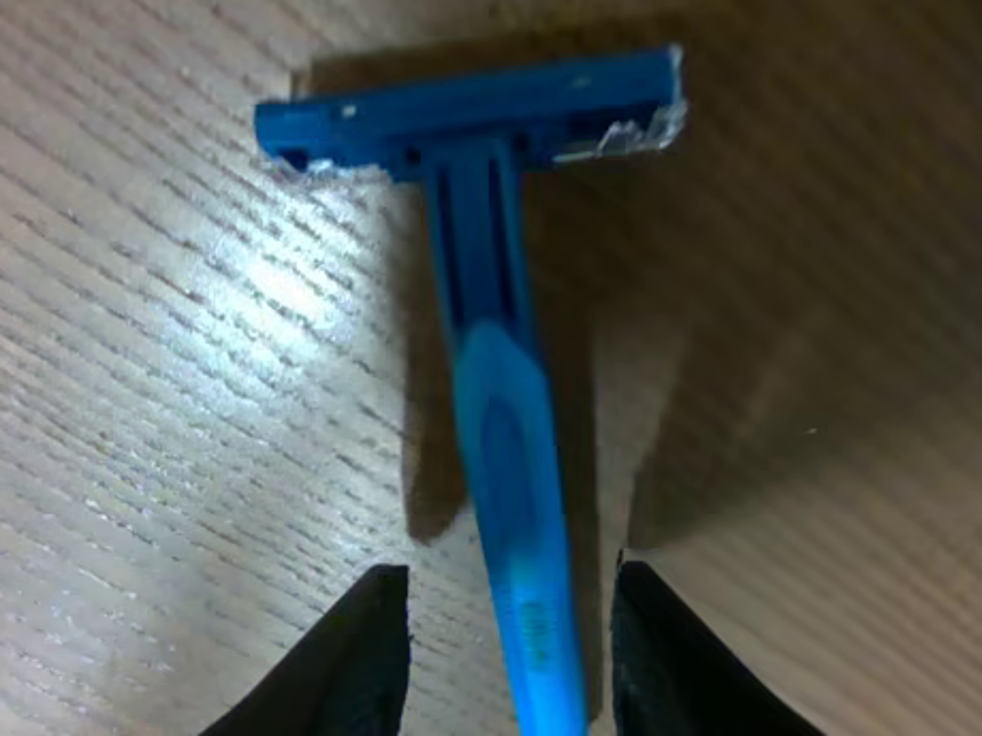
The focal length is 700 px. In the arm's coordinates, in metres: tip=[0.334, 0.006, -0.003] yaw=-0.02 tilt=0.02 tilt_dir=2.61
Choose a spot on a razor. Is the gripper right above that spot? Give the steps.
Razor: at (457, 131)
Going straight down, the gripper lands at: (486, 599)
Offset right in the picture: about -0.003 m
Offset up in the picture: about 0.062 m
Picture right, in the arm's axes = (cos(yaw), sin(yaw)) = (cos(-0.02), sin(-0.02)) = (1.000, -0.020)
Picture up, in the arm's axes = (-sin(yaw), cos(yaw)) = (0.020, 1.000)
Move = offset right * picture right + offset up * picture up = -0.003 * (1.000, -0.020) + 0.062 * (0.020, 1.000) = (-0.002, 0.062) m
New position = tip + move = (0.334, 0.006) + (-0.002, 0.062) = (0.332, 0.068) m
Distance to move = sqrt((-0.002)^2 + 0.062^2) = 0.062 m
Lined up (within 0.02 m)? 0.062 >= 0.02, so no
